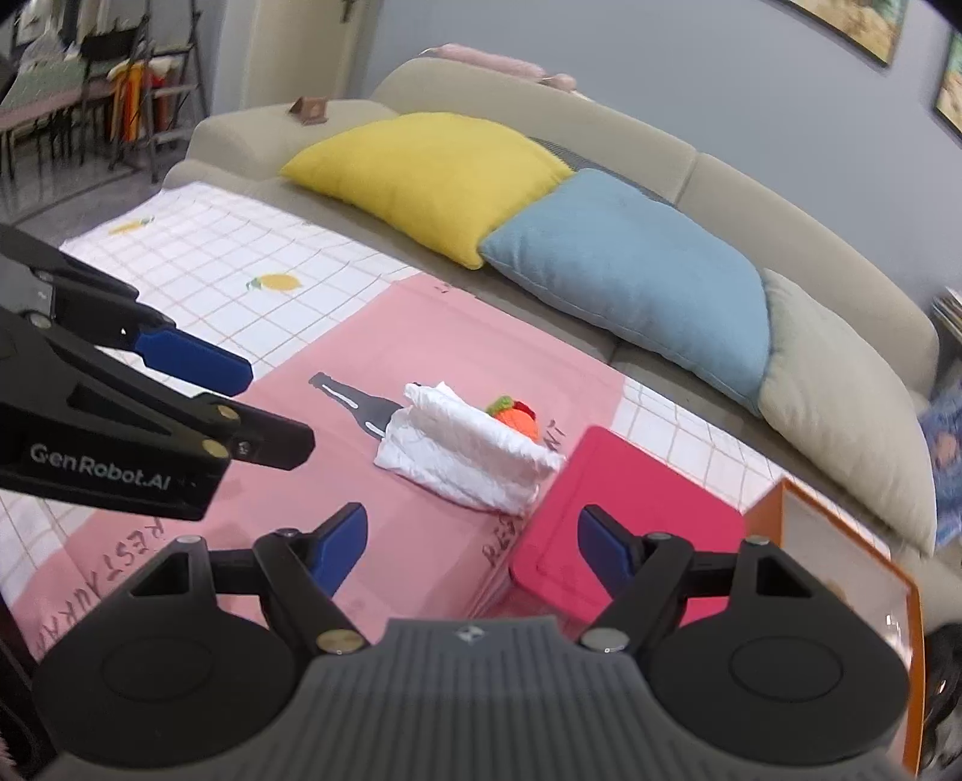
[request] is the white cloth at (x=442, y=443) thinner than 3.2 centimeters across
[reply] no
